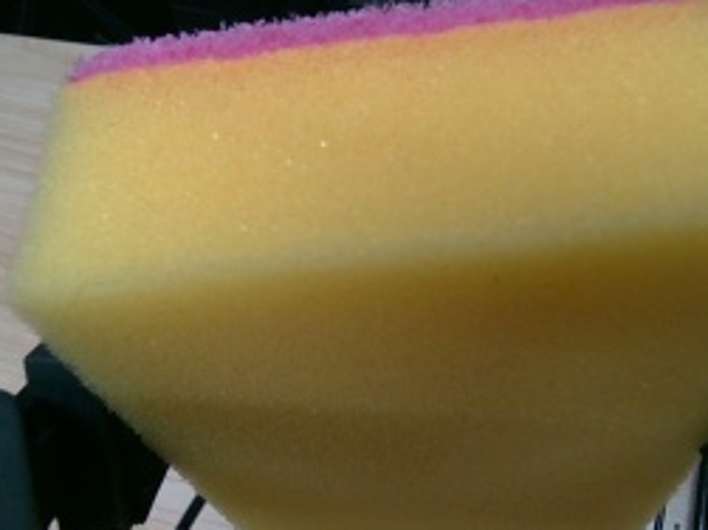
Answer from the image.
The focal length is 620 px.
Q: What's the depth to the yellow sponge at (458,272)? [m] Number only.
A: 0.040
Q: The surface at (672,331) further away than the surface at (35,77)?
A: no
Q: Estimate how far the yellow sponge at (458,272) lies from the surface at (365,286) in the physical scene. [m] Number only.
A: 0.006
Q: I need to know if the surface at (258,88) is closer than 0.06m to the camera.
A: yes
